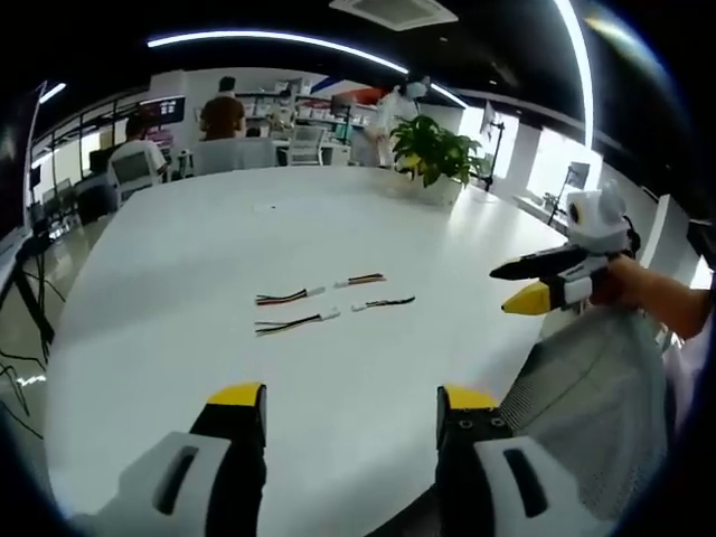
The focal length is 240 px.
Q1. What depth does the camera see the white table at (168,336) at?
A. 33.0 inches
B. 16.2 inches
C. 8.0 inches
A1. C

Q2. How far does the camera sit from the potted plant at (434,151)?
A. 39.3 inches
B. 28.0 inches
A2. B

Q3. Along the optical axis, what's the offset from the spot at pixel (490,374) to the spot at pixel (236,107)?
A. 41.4 inches
B. 88.8 inches
C. 190.3 inches
D. 408.1 inches
A3. B

Q4. Along the viewing direction, how far away is the spot at pixel (309,340)?
A. 9.7 inches
B. 14.9 inches
A4. A

Q5. Would the spot at pixel (397,252) be more than 10 inches from the camera in this shot?
A. Yes
B. No
A5. A

Q6. which is nearer, the spot at pixel (274,363) or the spot at pixel (305,103)
A. the spot at pixel (305,103)
B. the spot at pixel (274,363)
A6. B

Q7. i need the depth for the spot at pixel (263,288)
A. 4.8 inches
B. 19.0 inches
C. 12.0 inches
D. 7.6 inches
A7. C

